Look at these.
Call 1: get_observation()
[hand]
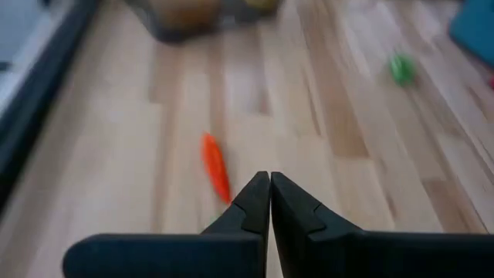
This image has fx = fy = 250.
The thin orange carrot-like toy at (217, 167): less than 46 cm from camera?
Yep.
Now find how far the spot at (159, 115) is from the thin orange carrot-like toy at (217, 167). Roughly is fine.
About 7 cm.
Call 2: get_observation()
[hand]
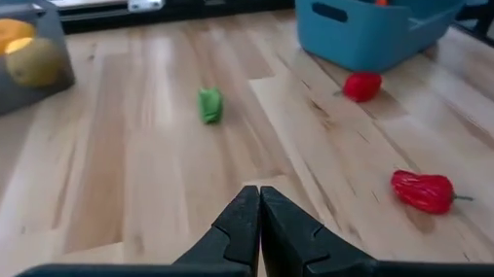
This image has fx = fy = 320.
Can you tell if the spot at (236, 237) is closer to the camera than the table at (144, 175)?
Yep.
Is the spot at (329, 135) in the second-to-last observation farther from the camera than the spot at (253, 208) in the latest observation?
Yep.
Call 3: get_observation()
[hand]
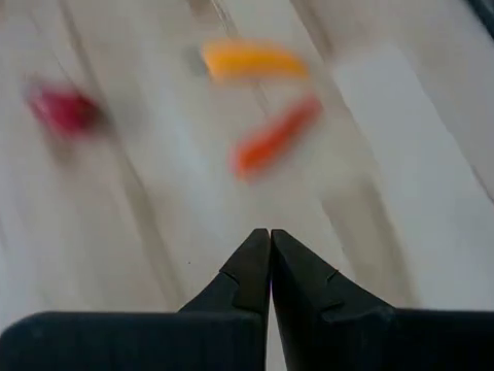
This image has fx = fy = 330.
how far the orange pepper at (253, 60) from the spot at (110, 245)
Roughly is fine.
About 13 cm.
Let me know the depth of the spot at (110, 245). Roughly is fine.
About 17 cm.
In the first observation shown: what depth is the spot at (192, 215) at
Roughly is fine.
About 18 cm.
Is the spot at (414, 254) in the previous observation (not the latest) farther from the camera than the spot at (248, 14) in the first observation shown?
Nope.
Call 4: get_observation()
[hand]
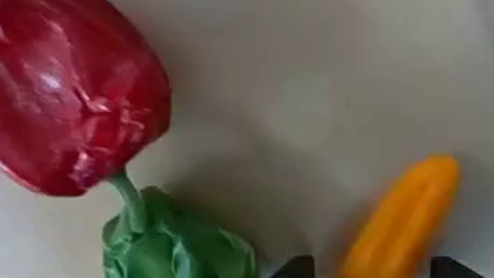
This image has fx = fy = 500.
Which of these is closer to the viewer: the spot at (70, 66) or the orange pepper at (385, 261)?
The spot at (70, 66).
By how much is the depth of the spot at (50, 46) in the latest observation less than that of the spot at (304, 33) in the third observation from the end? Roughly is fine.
27 cm.
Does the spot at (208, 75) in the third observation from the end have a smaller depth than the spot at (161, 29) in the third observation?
Nope.
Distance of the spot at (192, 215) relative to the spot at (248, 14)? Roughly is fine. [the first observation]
About 25 cm.
